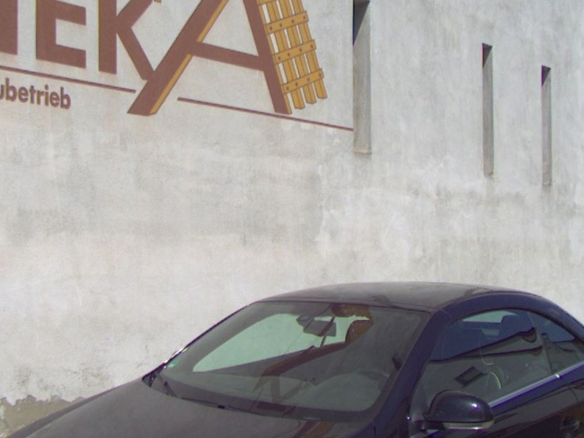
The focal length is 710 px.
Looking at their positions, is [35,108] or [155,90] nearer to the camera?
[35,108]

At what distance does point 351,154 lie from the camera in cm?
579

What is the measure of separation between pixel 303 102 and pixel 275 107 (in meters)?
0.29

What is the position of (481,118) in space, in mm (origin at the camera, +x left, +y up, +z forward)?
(-1784, 917, 7229)

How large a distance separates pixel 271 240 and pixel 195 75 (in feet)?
4.01

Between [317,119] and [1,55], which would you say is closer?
[1,55]

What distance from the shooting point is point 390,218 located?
20.0 feet

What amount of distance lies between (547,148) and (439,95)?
2247 millimetres

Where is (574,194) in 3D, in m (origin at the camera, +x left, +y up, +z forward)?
(-3.10, 0.25, 8.53)

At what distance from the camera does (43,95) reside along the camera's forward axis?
3.89 metres

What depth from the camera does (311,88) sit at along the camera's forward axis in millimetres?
5415

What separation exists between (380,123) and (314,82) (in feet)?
2.82

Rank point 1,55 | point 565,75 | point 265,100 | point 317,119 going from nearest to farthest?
point 1,55, point 265,100, point 317,119, point 565,75

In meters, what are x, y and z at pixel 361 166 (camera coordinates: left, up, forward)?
(-0.54, 0.40, 5.87)

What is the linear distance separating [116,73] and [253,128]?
1.16 metres

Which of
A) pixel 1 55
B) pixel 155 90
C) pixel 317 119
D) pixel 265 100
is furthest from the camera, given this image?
pixel 317 119

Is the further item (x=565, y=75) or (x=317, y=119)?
(x=565, y=75)

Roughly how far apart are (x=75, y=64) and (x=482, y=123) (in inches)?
174

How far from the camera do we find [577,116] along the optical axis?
8.68m

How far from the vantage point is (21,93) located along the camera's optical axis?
374 centimetres

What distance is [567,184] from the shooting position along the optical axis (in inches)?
334

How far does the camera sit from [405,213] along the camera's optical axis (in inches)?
246

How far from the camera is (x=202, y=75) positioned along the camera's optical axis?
4729 mm
